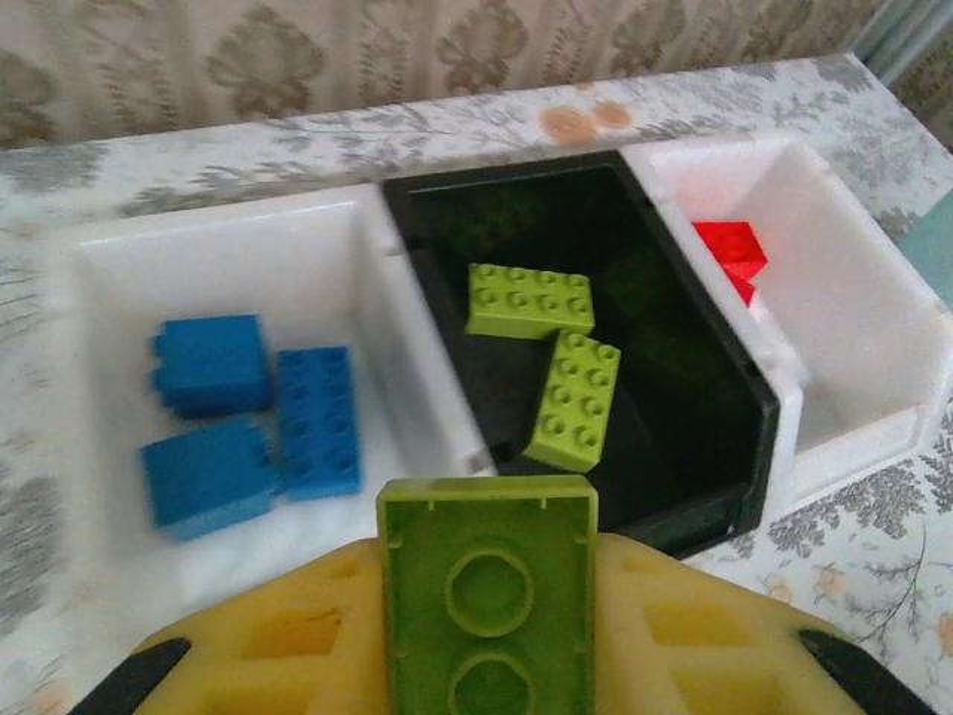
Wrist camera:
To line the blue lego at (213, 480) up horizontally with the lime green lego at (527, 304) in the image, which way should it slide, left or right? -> Right.
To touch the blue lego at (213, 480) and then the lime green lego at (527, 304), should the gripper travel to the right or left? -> Right.
